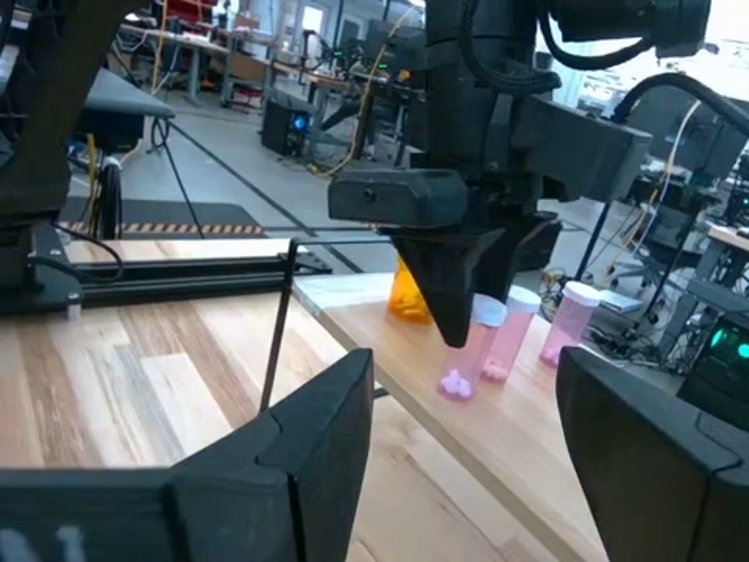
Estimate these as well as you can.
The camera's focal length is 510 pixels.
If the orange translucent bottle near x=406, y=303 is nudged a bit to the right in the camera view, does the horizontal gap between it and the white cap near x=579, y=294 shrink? yes
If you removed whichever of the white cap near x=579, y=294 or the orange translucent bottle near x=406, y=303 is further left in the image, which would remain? the white cap
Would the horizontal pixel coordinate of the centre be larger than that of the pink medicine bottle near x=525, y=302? no
